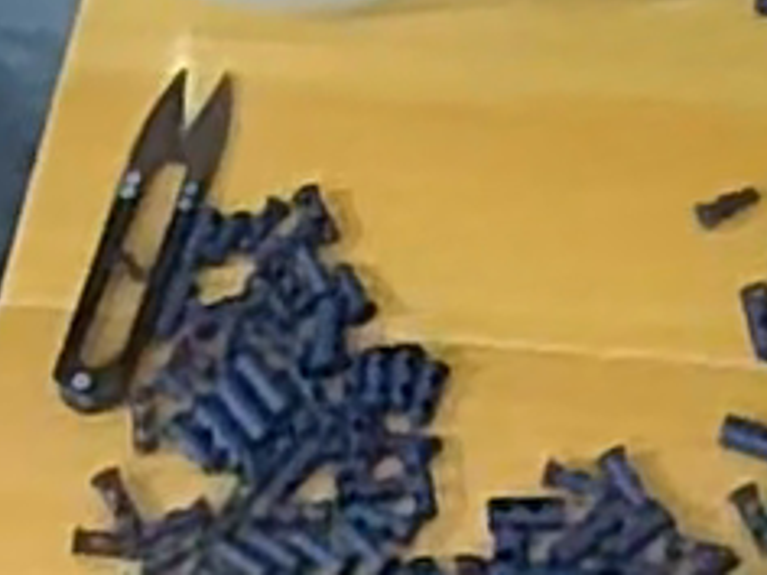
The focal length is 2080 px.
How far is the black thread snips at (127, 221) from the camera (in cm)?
52.4
